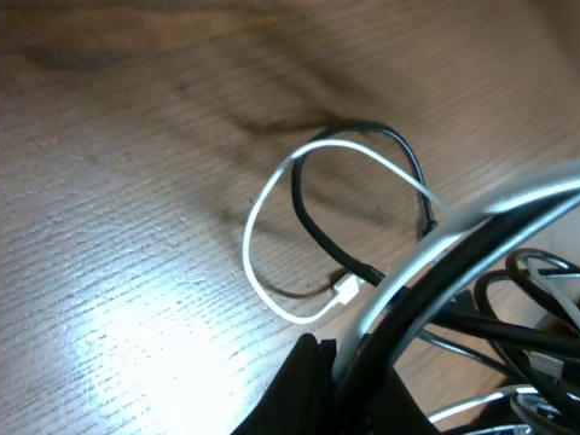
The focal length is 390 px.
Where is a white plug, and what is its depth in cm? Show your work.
Position in the image: (347, 288)
Opposite edges: (335, 299), (358, 277)
Size in pixels = sqrt((358 - 335)**2 + (299 - 277)**2) = 32 px
True size ~ 2.0 cm
Distance from the camera = focal length * true size / size in pixels = 390 * 2.0 / 32 = 24.4 cm
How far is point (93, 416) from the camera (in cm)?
18.2
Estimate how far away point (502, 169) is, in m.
0.331
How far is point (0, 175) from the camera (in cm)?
14.7
